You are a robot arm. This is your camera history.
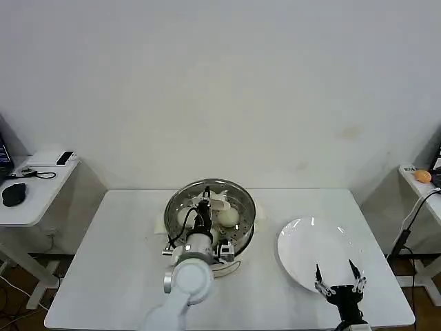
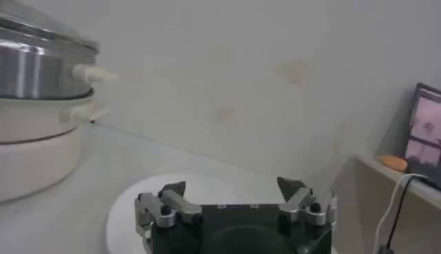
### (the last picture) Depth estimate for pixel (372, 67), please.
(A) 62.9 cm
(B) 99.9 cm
(A) 62.9 cm

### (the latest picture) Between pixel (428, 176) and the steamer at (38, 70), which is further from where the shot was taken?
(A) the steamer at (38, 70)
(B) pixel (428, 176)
(B) pixel (428, 176)

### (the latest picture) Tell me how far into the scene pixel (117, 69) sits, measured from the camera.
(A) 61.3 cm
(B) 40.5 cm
(A) 61.3 cm

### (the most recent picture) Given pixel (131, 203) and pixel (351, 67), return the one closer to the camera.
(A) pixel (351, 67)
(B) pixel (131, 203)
(B) pixel (131, 203)

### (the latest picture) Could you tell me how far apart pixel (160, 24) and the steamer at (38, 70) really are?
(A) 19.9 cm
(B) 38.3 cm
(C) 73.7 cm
(B) 38.3 cm

